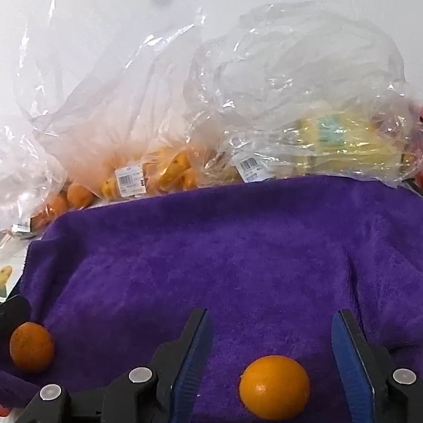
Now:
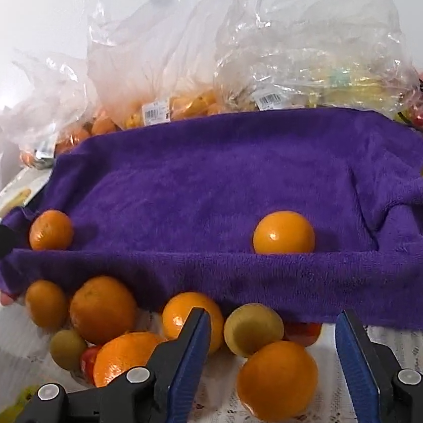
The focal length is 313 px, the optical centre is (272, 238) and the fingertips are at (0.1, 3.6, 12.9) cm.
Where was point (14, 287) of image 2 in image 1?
[4, 404]
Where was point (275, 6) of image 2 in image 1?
[247, 53]
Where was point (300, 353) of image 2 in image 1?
out of view
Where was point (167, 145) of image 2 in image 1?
[143, 225]
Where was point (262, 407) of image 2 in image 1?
out of view
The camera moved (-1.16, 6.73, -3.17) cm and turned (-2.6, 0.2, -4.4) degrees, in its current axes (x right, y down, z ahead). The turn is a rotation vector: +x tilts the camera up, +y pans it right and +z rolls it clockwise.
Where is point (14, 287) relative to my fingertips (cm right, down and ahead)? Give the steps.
In image 1: (4, 404)
Lens distortion: too large to triangulate
Depth ≈ 18.8 cm
Right of the camera ≈ -20.9 cm
Down from the camera ≈ 4.0 cm
From the fingertips = (right, down, depth) - fingertips = (-20.9, 4.0, 18.8) - (0.1, 3.6, 12.9) = (-21.0, 0.4, 5.9) cm
Between the fingers? no
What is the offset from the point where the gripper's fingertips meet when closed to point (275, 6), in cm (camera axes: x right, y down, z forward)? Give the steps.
In image 1: (247, 53)
Lens distortion: too large to triangulate
Depth ≈ 22.5 cm
Right of the camera ≈ 0.3 cm
Down from the camera ≈ -20.8 cm
From the fingertips = (right, down, depth) - fingertips = (0.3, -20.8, 22.5) - (0.1, 3.6, 12.9) = (0.2, -24.4, 9.6) cm
Between the fingers? no
